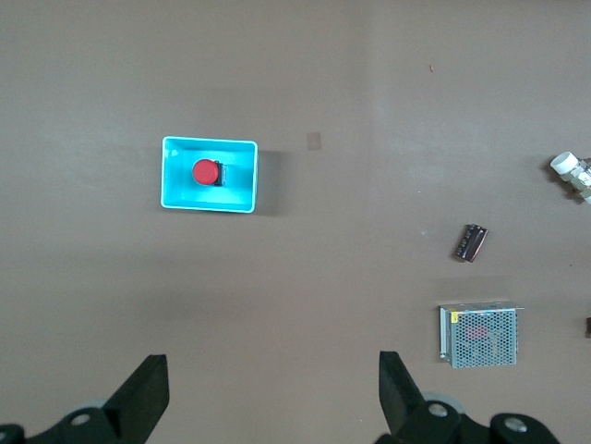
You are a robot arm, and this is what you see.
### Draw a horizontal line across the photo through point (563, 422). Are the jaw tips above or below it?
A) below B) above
B)

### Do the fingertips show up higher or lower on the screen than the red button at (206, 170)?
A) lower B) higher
A)

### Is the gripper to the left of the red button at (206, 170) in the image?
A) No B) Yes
A)

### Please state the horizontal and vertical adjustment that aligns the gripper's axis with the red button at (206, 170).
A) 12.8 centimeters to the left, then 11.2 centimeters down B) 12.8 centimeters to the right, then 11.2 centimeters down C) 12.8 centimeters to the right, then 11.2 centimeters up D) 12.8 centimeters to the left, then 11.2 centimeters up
D)

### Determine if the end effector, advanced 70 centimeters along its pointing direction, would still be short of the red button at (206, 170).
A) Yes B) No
B)

